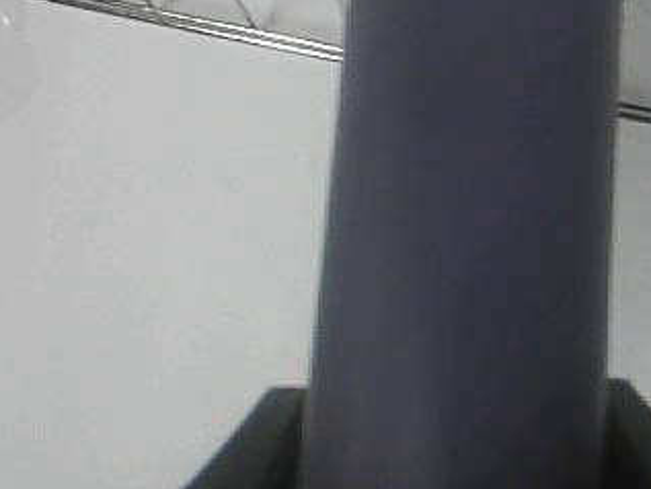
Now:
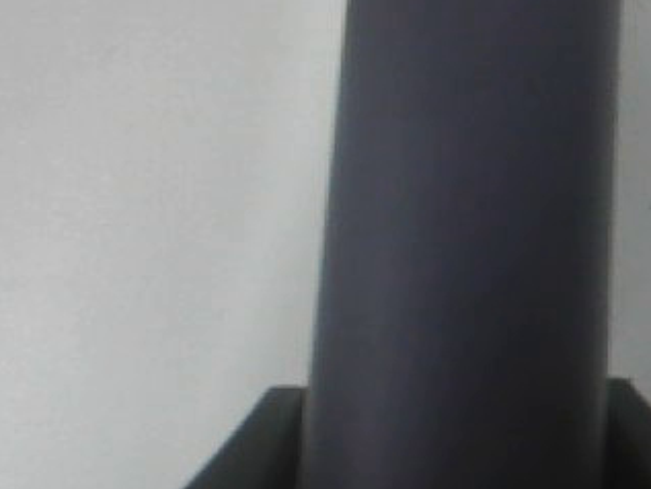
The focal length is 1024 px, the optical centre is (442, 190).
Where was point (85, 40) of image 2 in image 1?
out of view
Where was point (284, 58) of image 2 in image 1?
out of view
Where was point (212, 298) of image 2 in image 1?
out of view
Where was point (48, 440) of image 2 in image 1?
out of view
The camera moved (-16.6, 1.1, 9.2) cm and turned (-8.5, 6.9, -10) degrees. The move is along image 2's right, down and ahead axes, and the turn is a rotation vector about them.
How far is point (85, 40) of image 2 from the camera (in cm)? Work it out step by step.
In image 1: out of view, so can't triangulate
Depth by eye ≈ 24.1 cm
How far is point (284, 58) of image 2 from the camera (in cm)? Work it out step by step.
In image 1: out of view, so can't triangulate
Depth by eye ≈ 24.5 cm
